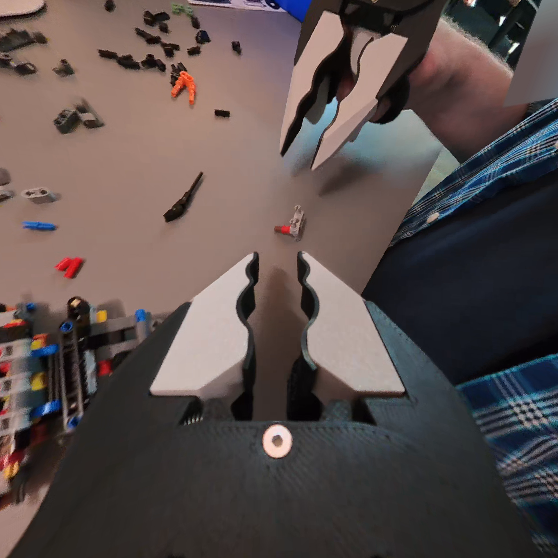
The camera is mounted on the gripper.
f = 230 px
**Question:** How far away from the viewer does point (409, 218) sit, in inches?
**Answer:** 10.4 in

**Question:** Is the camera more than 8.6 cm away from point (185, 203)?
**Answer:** Yes

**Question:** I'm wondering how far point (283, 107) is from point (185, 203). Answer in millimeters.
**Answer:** 184 mm

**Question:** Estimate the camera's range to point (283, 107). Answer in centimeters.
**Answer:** 27.9 cm

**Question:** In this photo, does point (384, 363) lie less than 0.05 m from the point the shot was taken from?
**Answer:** No

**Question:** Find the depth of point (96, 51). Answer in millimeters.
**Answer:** 236 mm

